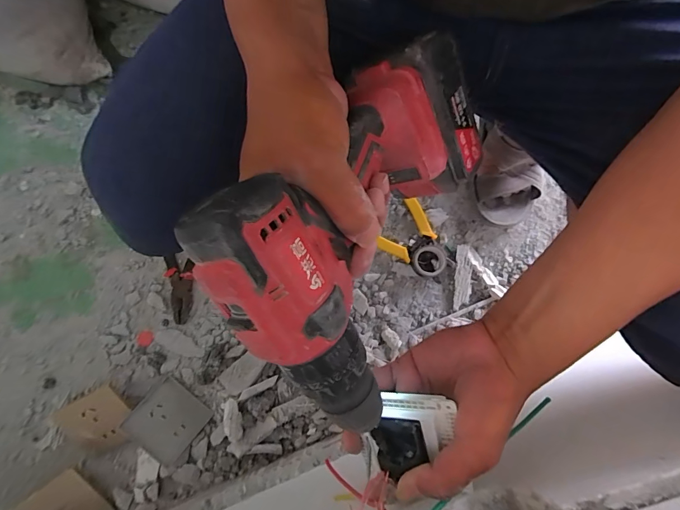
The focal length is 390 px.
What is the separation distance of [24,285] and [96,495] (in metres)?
0.315

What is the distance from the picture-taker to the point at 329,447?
0.482 m

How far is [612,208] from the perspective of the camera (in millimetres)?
233

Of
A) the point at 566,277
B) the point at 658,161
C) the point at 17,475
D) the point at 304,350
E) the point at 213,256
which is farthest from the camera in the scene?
the point at 17,475

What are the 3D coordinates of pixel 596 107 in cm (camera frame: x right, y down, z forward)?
(19.3, -11.1, 29.2)

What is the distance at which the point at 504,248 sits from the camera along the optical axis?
0.626 meters

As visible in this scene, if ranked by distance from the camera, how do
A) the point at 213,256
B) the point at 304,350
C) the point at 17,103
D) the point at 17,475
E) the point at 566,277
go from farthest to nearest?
the point at 17,103 → the point at 17,475 → the point at 566,277 → the point at 304,350 → the point at 213,256

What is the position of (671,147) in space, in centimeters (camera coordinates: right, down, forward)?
(18.1, -5.9, 21.2)

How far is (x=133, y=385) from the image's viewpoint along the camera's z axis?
55.8 cm

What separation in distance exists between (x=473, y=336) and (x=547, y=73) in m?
0.211

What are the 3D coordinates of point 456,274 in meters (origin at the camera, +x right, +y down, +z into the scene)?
(0.180, 0.031, 0.603)

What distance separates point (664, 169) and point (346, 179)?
17.4 cm

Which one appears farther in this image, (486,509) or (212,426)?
(212,426)

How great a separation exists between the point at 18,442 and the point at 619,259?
0.722m

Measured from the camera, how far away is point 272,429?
514 mm

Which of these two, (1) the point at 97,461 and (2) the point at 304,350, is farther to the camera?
(1) the point at 97,461

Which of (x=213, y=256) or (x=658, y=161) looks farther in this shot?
(x=658, y=161)

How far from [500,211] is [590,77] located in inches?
12.90

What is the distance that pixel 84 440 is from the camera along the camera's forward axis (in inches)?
20.51

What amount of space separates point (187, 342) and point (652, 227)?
21.64 inches

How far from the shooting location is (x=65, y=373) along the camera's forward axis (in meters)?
0.559

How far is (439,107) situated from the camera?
274 millimetres

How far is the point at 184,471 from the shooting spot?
0.523 m
